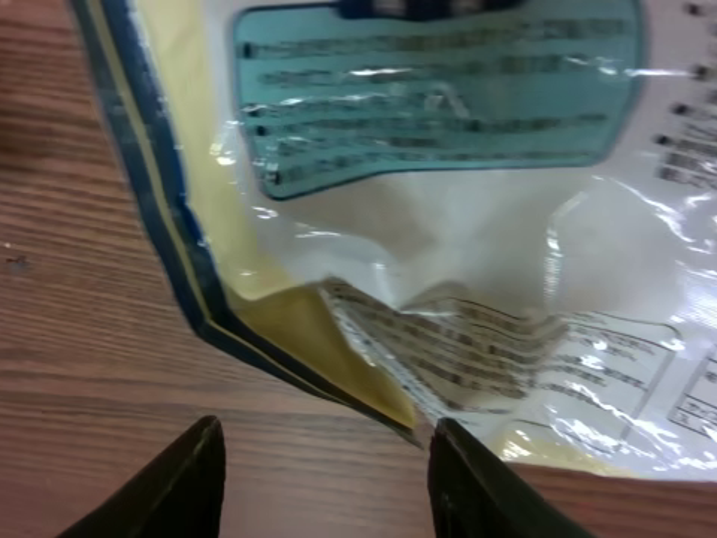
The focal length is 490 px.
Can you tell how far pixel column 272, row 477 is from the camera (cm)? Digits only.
19.8
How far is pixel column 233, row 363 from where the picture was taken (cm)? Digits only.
16.3
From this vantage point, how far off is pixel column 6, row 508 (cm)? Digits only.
24.3
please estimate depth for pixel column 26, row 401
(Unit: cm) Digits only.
18.9
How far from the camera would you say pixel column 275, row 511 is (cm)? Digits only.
21.3
